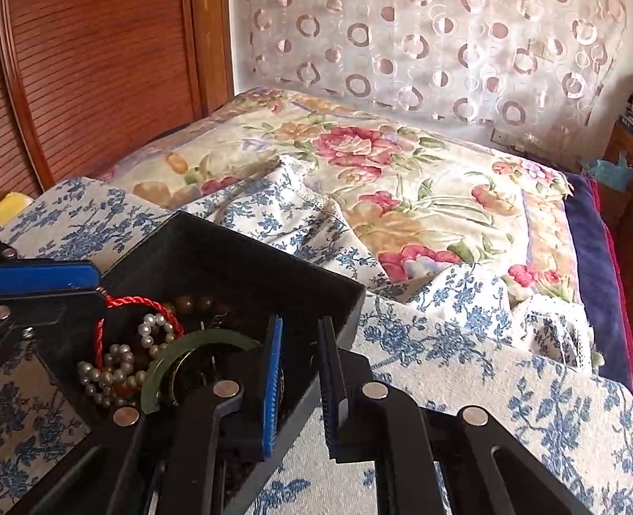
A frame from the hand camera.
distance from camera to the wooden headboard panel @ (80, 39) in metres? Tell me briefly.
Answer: I'd say 0.574 meters.
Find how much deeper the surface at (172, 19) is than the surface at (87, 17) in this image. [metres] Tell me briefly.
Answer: 0.287 meters.
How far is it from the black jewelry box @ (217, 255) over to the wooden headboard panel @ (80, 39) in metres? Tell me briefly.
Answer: It's about 0.939 meters.
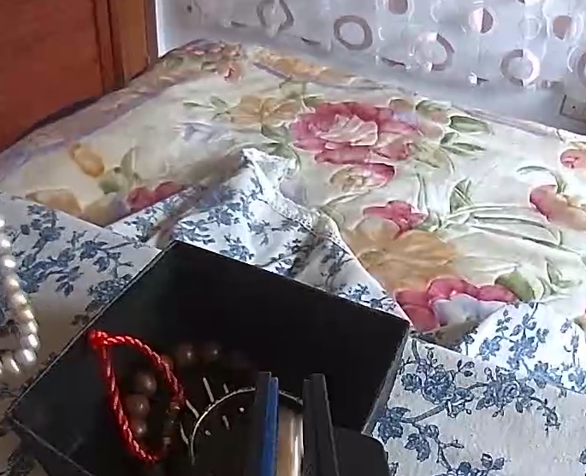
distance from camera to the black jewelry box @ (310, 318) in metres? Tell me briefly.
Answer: I'd say 0.246 meters.
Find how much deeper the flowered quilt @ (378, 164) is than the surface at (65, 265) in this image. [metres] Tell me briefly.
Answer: 0.671 meters.
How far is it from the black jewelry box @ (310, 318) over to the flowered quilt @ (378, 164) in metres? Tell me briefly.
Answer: It's about 0.801 meters.
